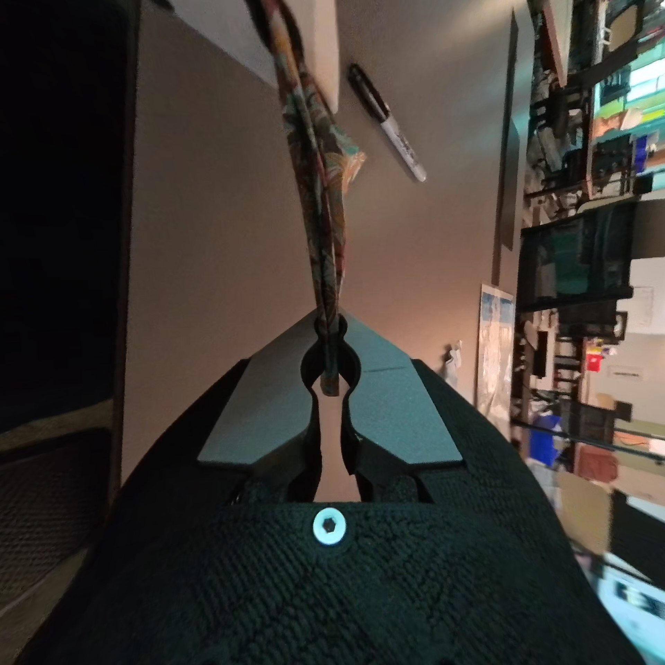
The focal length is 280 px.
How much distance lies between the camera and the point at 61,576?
0.20 m

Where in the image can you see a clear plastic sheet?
(495, 345)

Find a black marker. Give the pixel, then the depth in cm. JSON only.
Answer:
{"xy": [387, 122], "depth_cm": 26.8}

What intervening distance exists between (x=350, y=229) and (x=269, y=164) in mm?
88

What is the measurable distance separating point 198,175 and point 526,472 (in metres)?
0.20

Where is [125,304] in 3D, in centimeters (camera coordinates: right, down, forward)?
(-10.6, -1.4, 14.3)

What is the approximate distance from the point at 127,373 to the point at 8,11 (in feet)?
0.53

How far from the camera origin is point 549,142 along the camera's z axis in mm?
4639

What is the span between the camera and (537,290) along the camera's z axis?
3.973ft

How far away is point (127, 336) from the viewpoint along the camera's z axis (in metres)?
0.14

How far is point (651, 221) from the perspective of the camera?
1.41m

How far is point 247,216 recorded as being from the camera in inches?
7.24

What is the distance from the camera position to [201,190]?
163mm

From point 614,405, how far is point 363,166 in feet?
19.76

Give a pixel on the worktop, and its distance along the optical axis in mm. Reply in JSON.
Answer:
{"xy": [223, 215], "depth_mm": 172}

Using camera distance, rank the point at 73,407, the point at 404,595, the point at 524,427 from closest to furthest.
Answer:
the point at 404,595, the point at 73,407, the point at 524,427

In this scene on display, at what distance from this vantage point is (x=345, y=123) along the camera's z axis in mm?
242

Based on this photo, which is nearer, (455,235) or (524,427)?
(455,235)

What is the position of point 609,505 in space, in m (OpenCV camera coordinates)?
(1.363, 0.851, 1.375)

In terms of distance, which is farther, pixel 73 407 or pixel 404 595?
pixel 73 407
